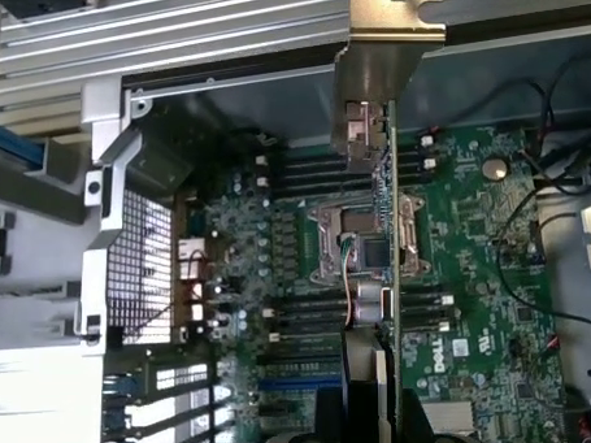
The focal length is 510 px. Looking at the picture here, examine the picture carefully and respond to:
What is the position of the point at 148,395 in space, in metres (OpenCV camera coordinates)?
(-0.098, 0.116, 0.349)

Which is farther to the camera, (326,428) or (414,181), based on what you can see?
(414,181)

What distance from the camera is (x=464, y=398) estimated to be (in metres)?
0.396

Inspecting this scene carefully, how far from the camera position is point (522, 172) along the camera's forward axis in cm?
41.9

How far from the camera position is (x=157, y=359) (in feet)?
1.243

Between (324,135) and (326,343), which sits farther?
(324,135)

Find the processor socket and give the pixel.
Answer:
[363, 239]

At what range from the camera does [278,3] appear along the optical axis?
0.534m

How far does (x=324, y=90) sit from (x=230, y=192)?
0.165 m

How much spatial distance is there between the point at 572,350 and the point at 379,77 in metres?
0.363

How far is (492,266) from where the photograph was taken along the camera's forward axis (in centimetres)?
41.0

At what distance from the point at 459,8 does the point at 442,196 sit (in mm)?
198

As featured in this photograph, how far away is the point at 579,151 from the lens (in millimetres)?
419

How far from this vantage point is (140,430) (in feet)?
1.120

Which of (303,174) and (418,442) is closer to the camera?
(418,442)

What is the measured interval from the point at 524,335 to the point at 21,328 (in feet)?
1.527

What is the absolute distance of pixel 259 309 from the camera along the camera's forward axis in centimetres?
45.3

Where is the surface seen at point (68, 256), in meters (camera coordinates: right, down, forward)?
(-0.226, 0.035, 0.523)
